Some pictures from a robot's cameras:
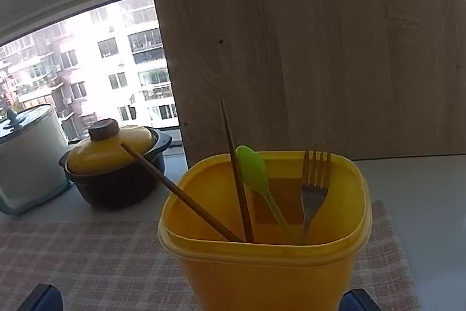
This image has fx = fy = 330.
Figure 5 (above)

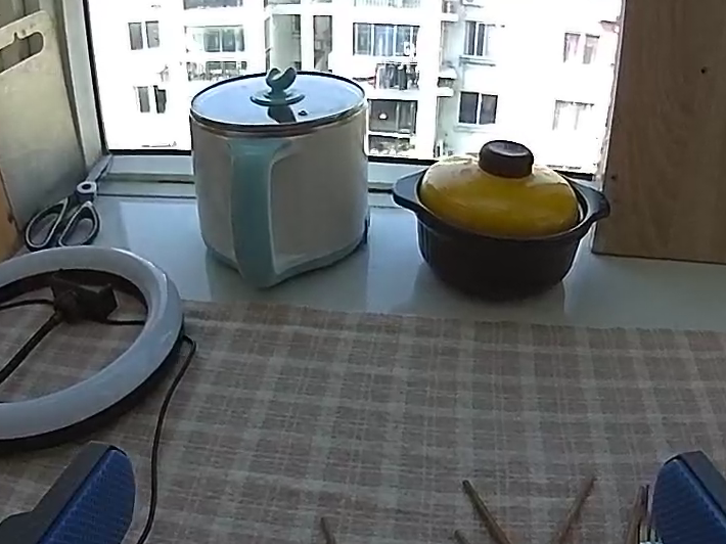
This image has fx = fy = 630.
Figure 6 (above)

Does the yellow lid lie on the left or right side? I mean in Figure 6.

right

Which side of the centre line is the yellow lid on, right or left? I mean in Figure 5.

left

